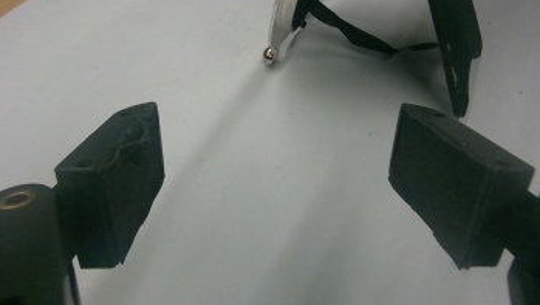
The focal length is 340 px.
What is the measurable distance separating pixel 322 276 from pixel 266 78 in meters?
0.123

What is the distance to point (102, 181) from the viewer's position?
0.071 meters

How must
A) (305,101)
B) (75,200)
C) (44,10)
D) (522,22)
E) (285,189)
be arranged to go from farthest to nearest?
1. (44,10)
2. (522,22)
3. (305,101)
4. (285,189)
5. (75,200)

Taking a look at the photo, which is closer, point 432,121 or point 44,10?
point 432,121

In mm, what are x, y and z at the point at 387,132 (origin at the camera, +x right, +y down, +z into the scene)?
(62, -11, 180)

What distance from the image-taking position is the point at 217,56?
0.746ft

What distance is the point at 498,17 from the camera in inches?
8.79

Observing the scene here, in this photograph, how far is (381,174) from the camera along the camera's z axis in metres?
0.166

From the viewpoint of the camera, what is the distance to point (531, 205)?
73 millimetres

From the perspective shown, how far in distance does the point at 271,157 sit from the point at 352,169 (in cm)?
4.1

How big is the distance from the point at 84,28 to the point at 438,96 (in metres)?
0.266

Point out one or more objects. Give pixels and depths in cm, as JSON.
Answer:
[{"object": "thin black strap", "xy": [355, 31], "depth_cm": 22.6}]

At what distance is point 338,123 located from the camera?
0.187 metres

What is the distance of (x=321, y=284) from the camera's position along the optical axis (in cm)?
14.0

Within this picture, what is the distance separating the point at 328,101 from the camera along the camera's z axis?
19.6 centimetres

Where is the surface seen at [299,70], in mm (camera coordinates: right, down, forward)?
(18, -52, 213)

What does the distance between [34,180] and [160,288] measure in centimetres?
10.2

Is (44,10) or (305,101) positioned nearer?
(305,101)
